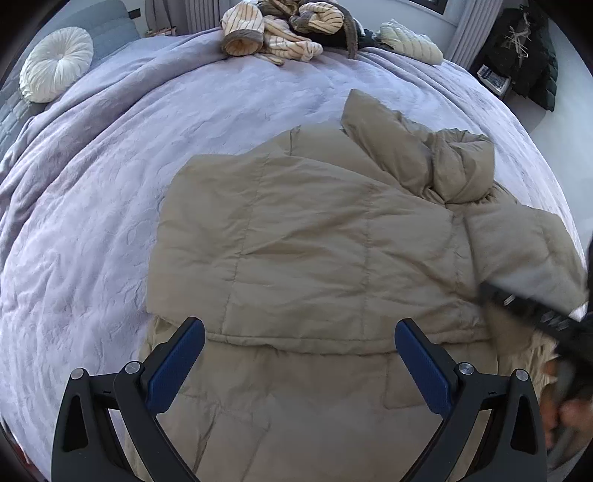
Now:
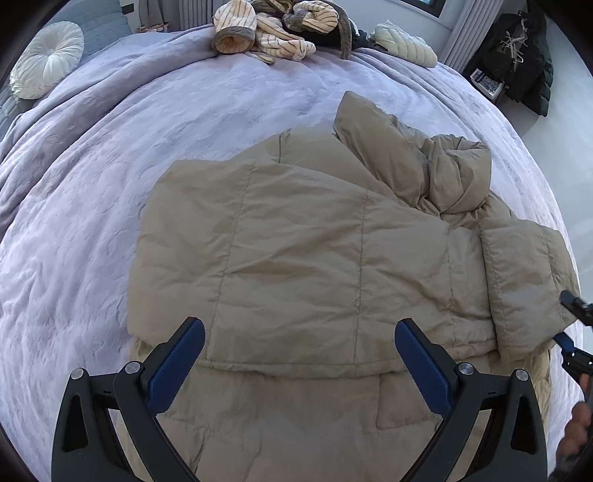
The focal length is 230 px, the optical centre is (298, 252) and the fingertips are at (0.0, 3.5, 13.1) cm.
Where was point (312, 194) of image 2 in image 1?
[321, 183]
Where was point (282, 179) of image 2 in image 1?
[293, 169]
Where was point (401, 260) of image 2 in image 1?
[405, 243]
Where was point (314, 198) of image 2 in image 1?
[323, 186]
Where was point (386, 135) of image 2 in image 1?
[390, 130]
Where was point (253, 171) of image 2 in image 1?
[266, 163]
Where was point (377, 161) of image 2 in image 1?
[382, 153]
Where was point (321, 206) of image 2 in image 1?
[330, 193]
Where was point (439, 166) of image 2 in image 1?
[442, 158]
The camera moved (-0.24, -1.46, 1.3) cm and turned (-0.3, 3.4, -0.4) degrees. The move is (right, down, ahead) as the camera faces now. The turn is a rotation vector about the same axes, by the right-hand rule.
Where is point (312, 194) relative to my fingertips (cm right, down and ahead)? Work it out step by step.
Match in image 1: (321, 183)
Lens distortion: too large to triangulate
Depth by eye ≈ 18.0 cm
Right of the camera ≈ 1.1 cm
Down from the camera ≈ -4.7 cm
Offset = (right, down, depth) − fingertips = (1.1, -4.7, 18.0) − (0.0, 3.5, 13.1) = (1.1, -8.2, 4.9) cm
Would closing now pinch that exact spot? no
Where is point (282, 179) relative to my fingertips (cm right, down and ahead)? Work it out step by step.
Match in image 1: (293, 169)
Lens distortion: small
With the camera's turn undone = (293, 169) rotated by (0.3, -3.4, 0.4) degrees = (280, 167)
Parallax in y = 167 − 179 = -12 px
Pixels from centre = 167 − 252 = -85 px
Depth = (focal length × move down − pixels from centre × move ahead) ÷ parallax = (230 × (-1.46) − (-85) × 1.3) ÷ (-12) = (-335.8 − (-110.5)) ÷ (-12) = -225.3 ÷ (-12) = 18.8 cm
Right of the camera ≈ -1.3 cm
Down from the camera ≈ -6.2 cm
Offset = (right, down, depth) − fingertips = (-1.3, -6.2, 18.8) − (0.0, 3.5, 13.1) = (-1.3, -9.7, 5.7) cm
Would closing now pinch that exact spot? no
